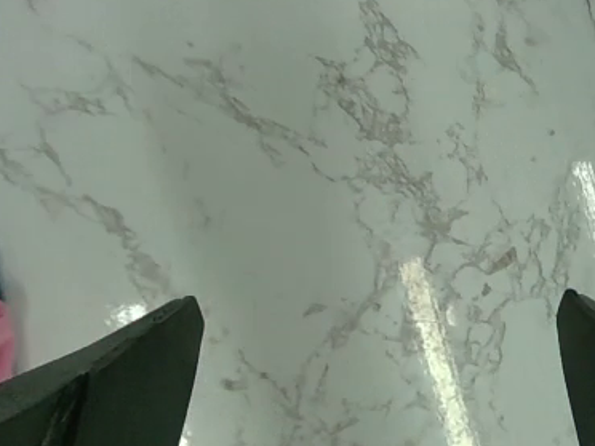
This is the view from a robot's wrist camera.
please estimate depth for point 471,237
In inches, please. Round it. approximately 15 in
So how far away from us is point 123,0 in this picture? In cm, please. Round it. approximately 37 cm
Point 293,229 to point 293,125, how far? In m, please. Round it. approximately 0.06 m
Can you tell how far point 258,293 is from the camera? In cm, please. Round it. approximately 38 cm
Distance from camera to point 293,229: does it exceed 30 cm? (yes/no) yes
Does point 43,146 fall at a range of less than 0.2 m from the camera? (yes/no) no
